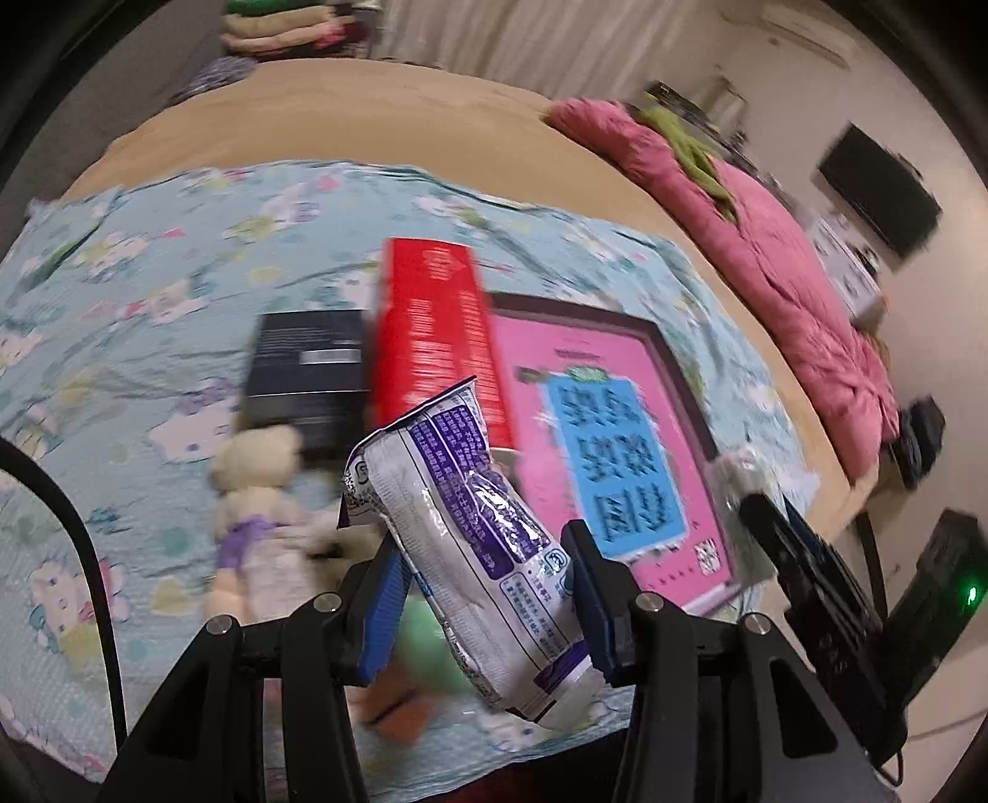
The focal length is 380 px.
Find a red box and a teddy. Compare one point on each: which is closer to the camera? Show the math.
Red box: pixel (433, 334), depth ≈ 20.6 cm
Teddy: pixel (260, 488), depth ≈ 18.1 cm
Depths: 18.1 < 20.6
Closer to the camera: teddy
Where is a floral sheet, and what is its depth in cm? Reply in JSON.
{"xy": [186, 260], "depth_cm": 26.2}
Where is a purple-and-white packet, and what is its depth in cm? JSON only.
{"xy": [460, 544], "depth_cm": 10.1}
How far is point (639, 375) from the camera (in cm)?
37.8
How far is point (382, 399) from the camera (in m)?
0.179
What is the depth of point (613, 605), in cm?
7.5
